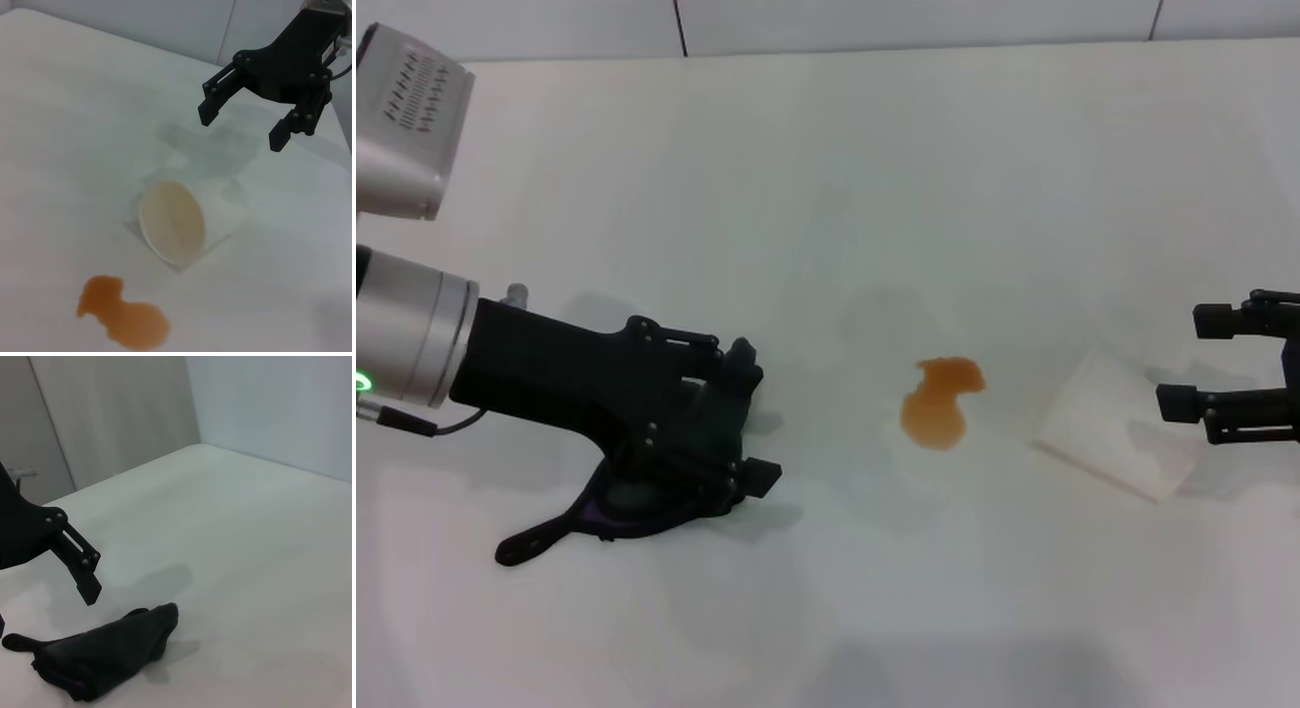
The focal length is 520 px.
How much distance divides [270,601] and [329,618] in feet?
0.197

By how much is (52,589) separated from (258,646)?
0.259m

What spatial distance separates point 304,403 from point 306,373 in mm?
41

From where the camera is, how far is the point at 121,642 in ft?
1.385

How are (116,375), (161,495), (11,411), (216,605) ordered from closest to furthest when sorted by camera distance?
(216,605), (161,495), (116,375), (11,411)

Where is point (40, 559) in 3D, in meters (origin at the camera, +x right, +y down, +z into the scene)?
(-0.169, 0.034, 0.658)

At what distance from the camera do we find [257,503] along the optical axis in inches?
26.55

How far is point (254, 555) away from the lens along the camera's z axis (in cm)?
56.3

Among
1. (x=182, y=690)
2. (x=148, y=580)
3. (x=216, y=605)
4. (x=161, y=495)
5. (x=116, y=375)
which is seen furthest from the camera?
(x=116, y=375)

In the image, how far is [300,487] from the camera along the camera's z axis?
0.687 meters

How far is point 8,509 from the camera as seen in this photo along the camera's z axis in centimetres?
36.1

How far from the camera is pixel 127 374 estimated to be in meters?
1.384

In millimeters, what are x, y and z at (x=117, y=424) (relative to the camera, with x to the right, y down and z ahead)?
(-174, -323, 1553)

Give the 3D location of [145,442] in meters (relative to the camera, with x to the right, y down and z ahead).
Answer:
(-0.085, -0.253, 1.469)

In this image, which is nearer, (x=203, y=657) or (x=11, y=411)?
(x=203, y=657)

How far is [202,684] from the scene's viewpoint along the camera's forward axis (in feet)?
1.334

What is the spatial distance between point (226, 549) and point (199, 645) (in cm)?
16.3

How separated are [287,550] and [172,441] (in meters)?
0.850

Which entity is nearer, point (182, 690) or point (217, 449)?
point (182, 690)

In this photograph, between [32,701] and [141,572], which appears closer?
[32,701]

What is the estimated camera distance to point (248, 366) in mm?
738

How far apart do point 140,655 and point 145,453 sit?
112.6cm

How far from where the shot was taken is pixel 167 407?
131.2 cm
